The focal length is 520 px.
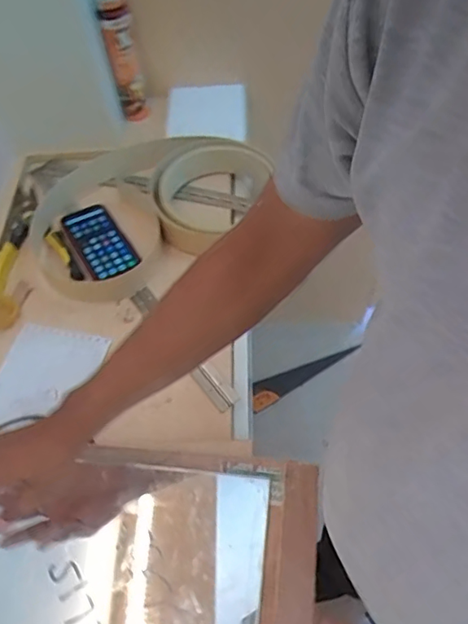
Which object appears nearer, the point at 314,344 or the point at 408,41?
the point at 408,41

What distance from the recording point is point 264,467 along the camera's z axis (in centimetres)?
58.4

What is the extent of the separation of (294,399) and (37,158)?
0.908 metres

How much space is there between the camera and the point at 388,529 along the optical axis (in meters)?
0.304

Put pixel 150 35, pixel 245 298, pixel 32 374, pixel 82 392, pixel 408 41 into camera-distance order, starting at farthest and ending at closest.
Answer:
pixel 150 35 > pixel 32 374 > pixel 82 392 > pixel 245 298 > pixel 408 41

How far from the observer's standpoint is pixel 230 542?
0.542 m

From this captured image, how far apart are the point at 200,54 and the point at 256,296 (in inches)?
30.92

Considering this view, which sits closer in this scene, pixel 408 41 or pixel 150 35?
pixel 408 41

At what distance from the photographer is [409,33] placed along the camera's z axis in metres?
0.243

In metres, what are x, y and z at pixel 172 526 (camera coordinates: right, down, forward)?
(-0.067, 0.233, 0.555)

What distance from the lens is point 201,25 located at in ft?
3.378

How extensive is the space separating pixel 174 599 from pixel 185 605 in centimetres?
1.3

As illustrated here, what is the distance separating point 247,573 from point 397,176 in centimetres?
44.2

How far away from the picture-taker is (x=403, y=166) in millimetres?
256

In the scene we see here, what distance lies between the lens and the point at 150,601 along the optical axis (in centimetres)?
51.3

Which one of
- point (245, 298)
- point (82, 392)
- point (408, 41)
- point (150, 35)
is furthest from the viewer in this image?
point (150, 35)

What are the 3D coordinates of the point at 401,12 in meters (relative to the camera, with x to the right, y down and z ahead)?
(0.077, -0.138, 0.242)

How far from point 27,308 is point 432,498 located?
65.9 cm

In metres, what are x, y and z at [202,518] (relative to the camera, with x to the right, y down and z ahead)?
(-0.035, 0.227, 0.563)

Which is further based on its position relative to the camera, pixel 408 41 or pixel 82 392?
pixel 82 392

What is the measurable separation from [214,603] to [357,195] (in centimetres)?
43.0

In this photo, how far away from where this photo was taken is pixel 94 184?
867mm

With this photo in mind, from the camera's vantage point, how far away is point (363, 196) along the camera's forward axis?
1.020 ft
